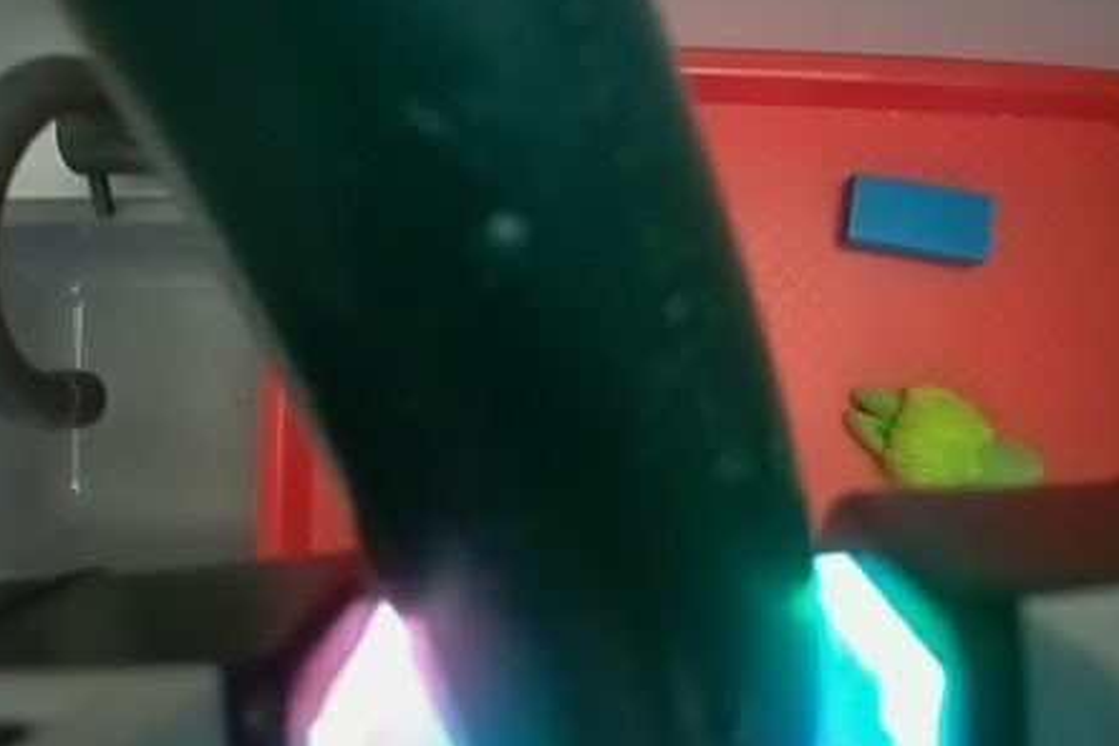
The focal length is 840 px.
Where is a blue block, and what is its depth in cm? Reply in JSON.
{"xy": [893, 218], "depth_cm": 33.9}
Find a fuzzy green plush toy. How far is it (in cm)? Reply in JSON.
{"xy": [931, 439], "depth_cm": 31.5}
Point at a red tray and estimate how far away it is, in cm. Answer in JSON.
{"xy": [1090, 338], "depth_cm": 34.8}
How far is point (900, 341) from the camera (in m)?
0.348
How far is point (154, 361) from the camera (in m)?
0.350
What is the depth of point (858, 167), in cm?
35.2
